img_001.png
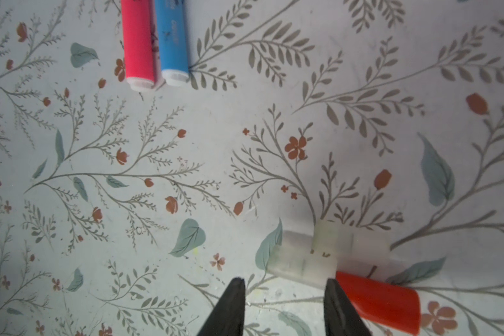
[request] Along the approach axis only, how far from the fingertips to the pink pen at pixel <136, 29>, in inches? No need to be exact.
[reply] Approximately 4 in.
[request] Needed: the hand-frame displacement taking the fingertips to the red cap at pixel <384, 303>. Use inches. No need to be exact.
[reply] 2 in to the right, 0 in down, 0 in forward.
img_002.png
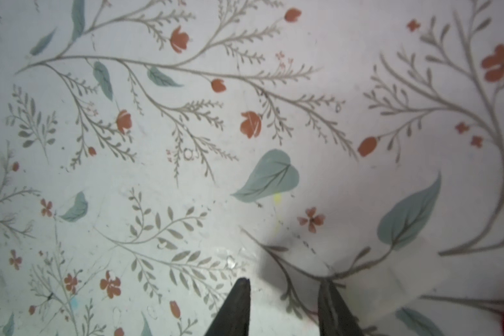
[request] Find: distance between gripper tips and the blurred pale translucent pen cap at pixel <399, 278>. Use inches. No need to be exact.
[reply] Approximately 2 in.
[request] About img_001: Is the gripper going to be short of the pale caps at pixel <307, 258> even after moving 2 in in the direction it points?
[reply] Nope.
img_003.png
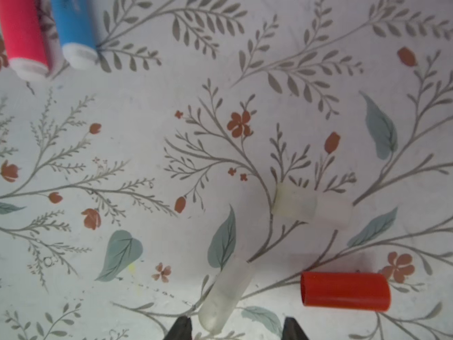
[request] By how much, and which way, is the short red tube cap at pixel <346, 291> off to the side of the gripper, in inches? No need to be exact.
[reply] 2 in to the right.
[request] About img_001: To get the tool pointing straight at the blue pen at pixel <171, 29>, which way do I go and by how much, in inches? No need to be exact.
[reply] 3 in to the left, 4 in up.
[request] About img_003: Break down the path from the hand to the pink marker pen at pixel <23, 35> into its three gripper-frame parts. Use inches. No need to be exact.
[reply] 4 in to the left, 4 in up, 3 in forward.
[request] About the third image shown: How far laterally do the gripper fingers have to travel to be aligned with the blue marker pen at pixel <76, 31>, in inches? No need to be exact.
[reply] 3 in to the left.
